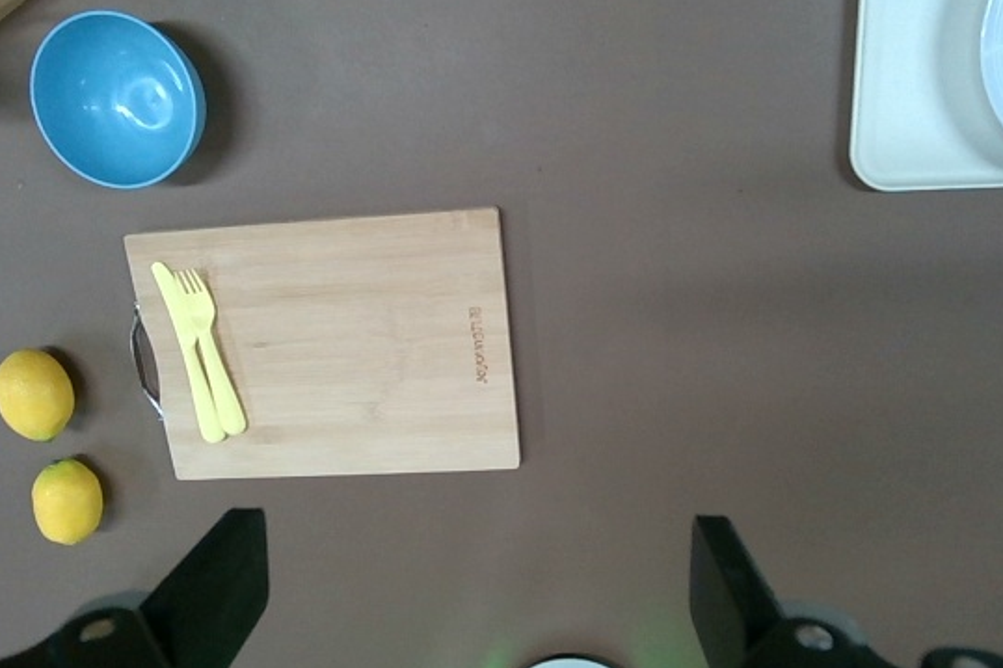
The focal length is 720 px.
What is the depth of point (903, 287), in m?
0.609
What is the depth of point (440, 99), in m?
0.595
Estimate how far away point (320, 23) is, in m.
0.586
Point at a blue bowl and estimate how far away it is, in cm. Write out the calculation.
Location: (116, 90)
Endpoints: (58, 156), (171, 43)
Apparent size = sqrt((171 - 58)^2 + (156 - 43)^2) = 160 px
Actual size: about 13.0 cm
Depth = focal length * actual size / apparent size = 720 * 13.0 / 160 = 58.5 cm
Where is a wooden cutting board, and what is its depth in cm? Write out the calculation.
Location: (363, 335)
Endpoints: (157, 362), (508, 337)
Apparent size = sqrt((508 - 157)^2 + (362 - 337)^2) = 352 px
Actual size: about 32.3 cm
Depth = focal length * actual size / apparent size = 720 * 32.3 / 352 = 66.1 cm
